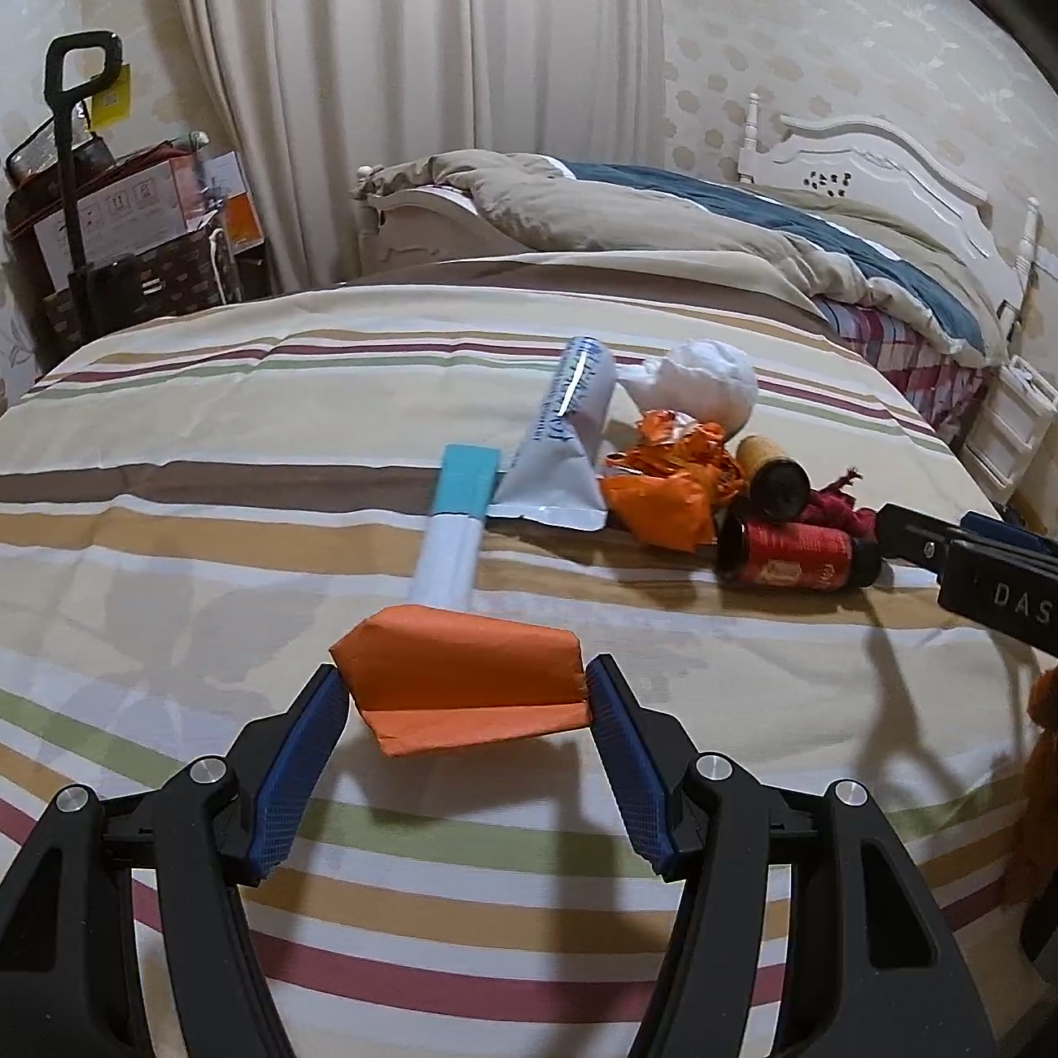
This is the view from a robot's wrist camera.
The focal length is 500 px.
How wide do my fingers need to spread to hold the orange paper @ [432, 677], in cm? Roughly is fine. About 3 cm.
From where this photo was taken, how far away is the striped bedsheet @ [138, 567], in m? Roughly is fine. About 0.18 m.
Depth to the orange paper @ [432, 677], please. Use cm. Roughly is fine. About 11 cm.
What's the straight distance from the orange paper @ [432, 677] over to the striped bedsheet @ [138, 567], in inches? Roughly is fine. About 6 in.
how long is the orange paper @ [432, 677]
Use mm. About 55 mm.
